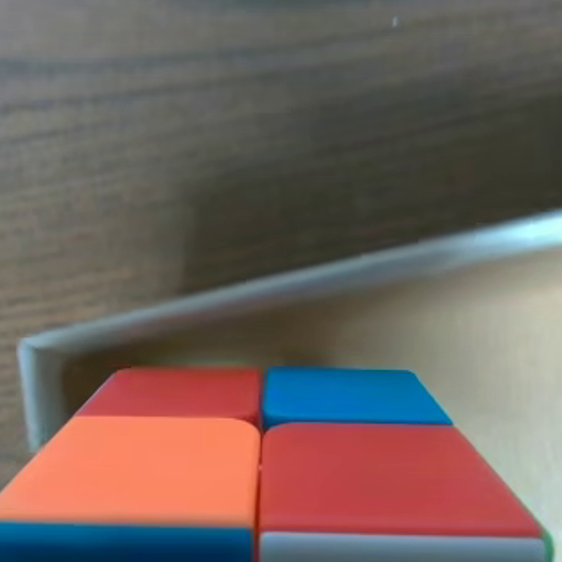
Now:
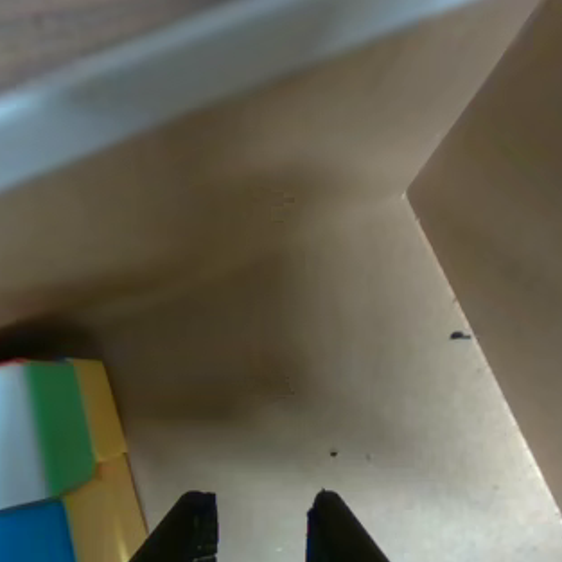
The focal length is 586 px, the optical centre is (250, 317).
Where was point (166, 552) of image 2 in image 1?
on the gripper
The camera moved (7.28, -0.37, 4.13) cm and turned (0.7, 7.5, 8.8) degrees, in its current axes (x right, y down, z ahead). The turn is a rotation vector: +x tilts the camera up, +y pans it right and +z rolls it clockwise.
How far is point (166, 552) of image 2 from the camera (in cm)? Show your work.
Match in image 1: it moves with the camera, so can't triangulate
Depth by eye: about 7.7 cm
